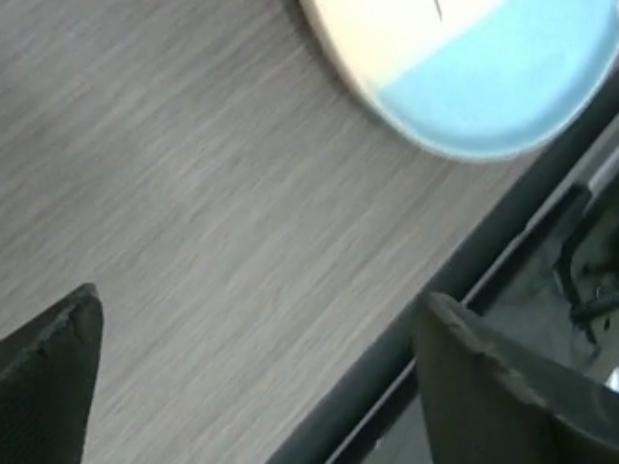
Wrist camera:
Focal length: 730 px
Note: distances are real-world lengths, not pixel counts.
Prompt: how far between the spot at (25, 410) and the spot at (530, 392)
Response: 6.8 centimetres.

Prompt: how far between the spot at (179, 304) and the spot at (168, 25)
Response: 8.9 centimetres.

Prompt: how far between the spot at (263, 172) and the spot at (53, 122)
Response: 7.4 centimetres.

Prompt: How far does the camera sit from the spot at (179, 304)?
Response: 23.9 centimetres.

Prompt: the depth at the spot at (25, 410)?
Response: 10.0 centimetres.

